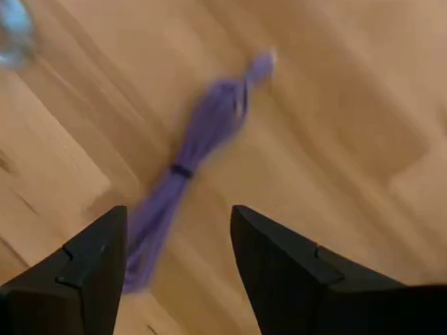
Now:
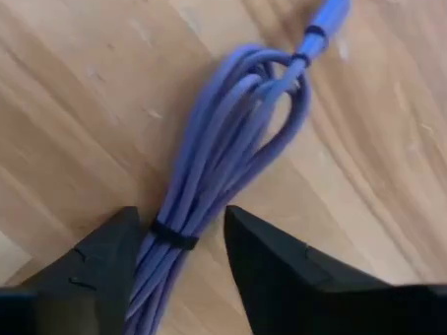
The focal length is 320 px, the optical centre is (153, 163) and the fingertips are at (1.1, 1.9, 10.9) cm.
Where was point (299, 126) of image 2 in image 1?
[247, 116]
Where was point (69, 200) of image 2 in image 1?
[132, 151]
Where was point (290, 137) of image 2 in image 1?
[244, 122]
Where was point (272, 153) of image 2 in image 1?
[234, 129]
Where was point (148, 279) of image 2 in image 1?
[161, 201]
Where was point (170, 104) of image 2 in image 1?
[181, 105]
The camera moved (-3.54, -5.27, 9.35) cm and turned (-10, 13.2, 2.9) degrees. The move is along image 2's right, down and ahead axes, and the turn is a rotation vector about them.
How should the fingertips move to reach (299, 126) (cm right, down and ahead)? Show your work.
Same point in image 1: (247, 116)
Lens distortion: small
Without the rotation = (247, 116) rotated by (10, -13.2, -2.9) degrees = (169, 57)
Disparity in x = 169 - 299 = -130 px
Pixels from centre = 169 - 153 = 16 px
Depth = (focal length × move right - pixels from centre × move ahead) / disparity = (320 × (-3.54) - 16 × 9.35) / (-130) = (-1132.8 - 149.6) / (-130) = -1282.4 / (-130) = 9.9 cm
Right of the camera = (x - centre x) × depth / focal length = (299 - 153) × 9.9 / 320 = 4.5 cm
Down from the camera = (y - centre y) × depth / focal length = (126 - 163) × 9.9 / 320 = -1.1 cm
From the fingertips = (right, down, depth) - fingertips = (4.5, -1.1, 9.9) - (1.1, 1.9, 10.9) = (3.4, -3.0, -1.0) cm
Would the fingertips close on that exact spot? no
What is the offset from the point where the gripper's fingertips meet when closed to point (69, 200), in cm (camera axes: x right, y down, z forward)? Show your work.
Same point in image 1: (132, 151)
Lens distortion: small
Without the rotation = (132, 151) rotated by (10, -13.2, -2.9) degrees = (52, 95)
Disparity in y = 95 - 200 = -105 px
Pixels from centre = 95 - 163 = -68 px
Depth = (focal length × move down - pixels from centre × move ahead) / disparity = (320 × (-5.27) - (-68) × 9.35) / (-105) = (-1686.4 - (-635.8)) / (-105) = -1050.6 / (-105) = 10.0 cm
Right of the camera = (x - centre x) × depth / focal length = (69 - 153) × 10.0 / 320 = -2.6 cm
Down from the camera = (y - centre y) × depth / focal length = (200 - 163) × 10.0 / 320 = 1.2 cm
From the fingertips = (right, down, depth) - fingertips = (-2.6, 1.2, 10.0) - (1.1, 1.9, 10.9) = (-3.7, -0.7, -0.9) cm
Would the fingertips close on that exact spot? maybe
